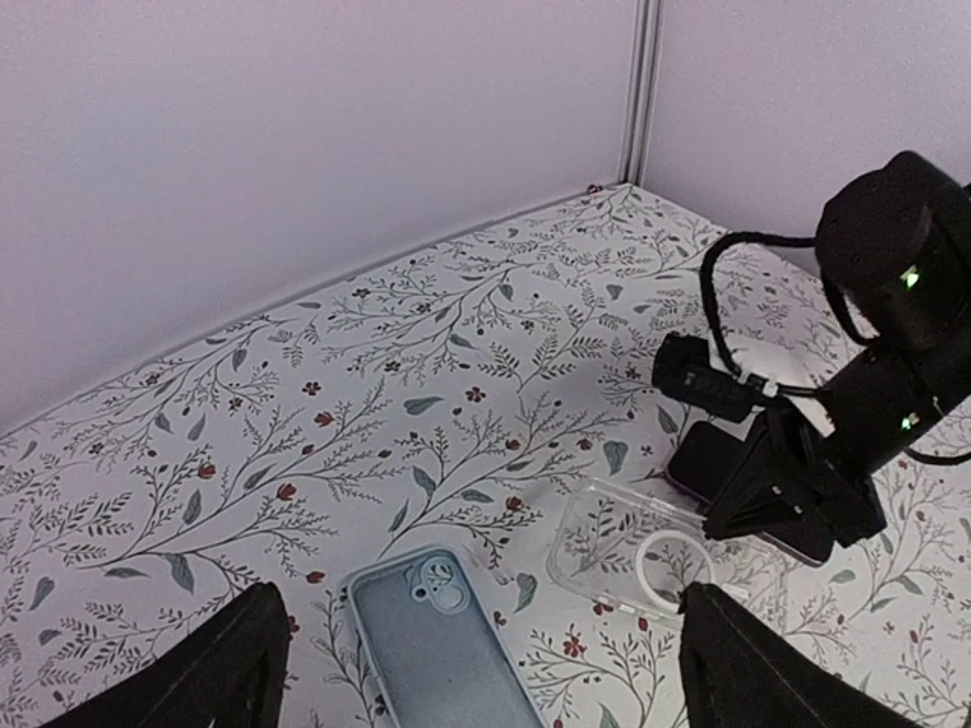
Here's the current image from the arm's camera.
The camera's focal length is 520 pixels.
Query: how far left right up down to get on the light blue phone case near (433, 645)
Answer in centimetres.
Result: Translate 2.9 cm to the left and 17.9 cm down.
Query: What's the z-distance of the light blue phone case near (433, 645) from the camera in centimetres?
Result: About 26.8 cm.
